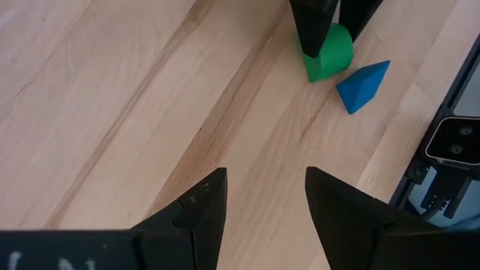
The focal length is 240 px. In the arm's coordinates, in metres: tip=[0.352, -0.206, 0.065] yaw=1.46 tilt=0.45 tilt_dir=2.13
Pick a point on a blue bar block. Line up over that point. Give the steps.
Blue bar block: at (357, 88)
Where the gripper would land: (223, 157)
Error right in the image ≈ 0.101 m
Error up in the image ≈ 0.050 m
Image right, in the arm's axes = (cos(yaw), sin(yaw)) = (cos(1.46), sin(1.46)) = (0.111, 0.994)
Image up, in the arm's axes = (-sin(yaw), cos(yaw)) = (-0.994, 0.111)
Move = error right * image right + error up * image up = 0.101 * (0.111, 0.994) + 0.050 * (-0.994, 0.111) = (-0.038, 0.106) m
Target = tip + move = (0.352, -0.206) + (-0.038, 0.106) = (0.314, -0.100) m
Distance to move = sqrt((-0.038)^2 + 0.106^2) = 0.113 m
Lined up before moving (within 0.02 m)? 0.113 >= 0.02, so no
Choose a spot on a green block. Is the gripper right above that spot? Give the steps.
Green block: at (332, 62)
Where the gripper would land: (223, 157)
Error right in the image ≈ 0.074 m
Error up in the image ≈ 0.068 m
Image right, in the arm's axes = (cos(yaw), sin(yaw)) = (cos(1.46), sin(1.46)) = (0.111, 0.994)
Image up, in the arm's axes = (-sin(yaw), cos(yaw)) = (-0.994, 0.111)
Move = error right * image right + error up * image up = 0.074 * (0.111, 0.994) + 0.068 * (-0.994, 0.111) = (-0.059, 0.081) m
Target = tip + move = (0.352, -0.206) + (-0.059, 0.081) = (0.293, -0.125) m
Distance to move = sqrt((-0.059)^2 + 0.081^2) = 0.100 m
Lined up (within 0.02 m)? 0.100 >= 0.02, so no
